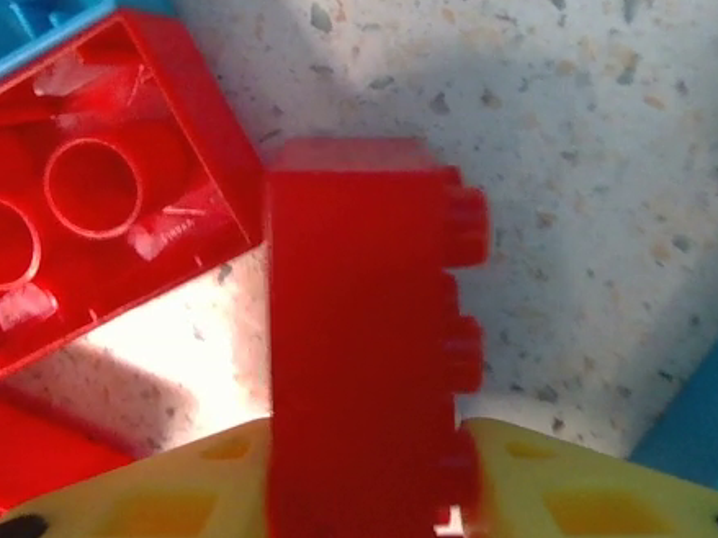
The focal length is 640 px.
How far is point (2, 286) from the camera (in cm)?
8.1
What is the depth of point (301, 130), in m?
0.097
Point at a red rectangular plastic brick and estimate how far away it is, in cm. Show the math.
Location: (363, 303)
Edge pixels: (272, 367), (481, 367)
Size in pixels = 481 - 272 = 209 px
True size ≈ 2.4 cm
Distance from the camera = focal length × true size / size in pixels = 640 × 2.4 / 209 = 7.3 cm
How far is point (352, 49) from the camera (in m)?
0.094
